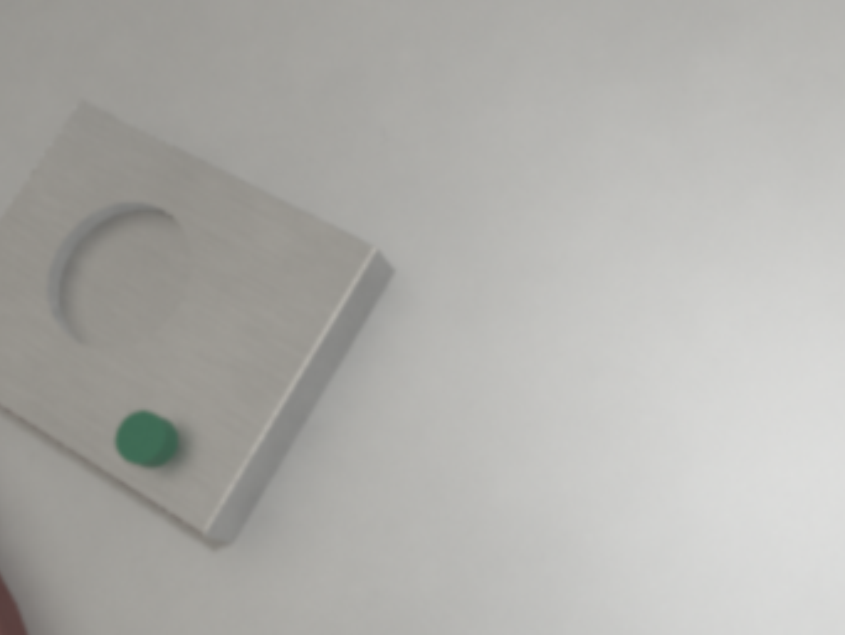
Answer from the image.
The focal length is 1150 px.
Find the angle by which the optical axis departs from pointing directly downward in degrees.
21°
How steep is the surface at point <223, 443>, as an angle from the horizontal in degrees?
0°
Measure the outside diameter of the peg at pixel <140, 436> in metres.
0.013 m
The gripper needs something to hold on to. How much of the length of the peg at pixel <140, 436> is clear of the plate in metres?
0.007 m
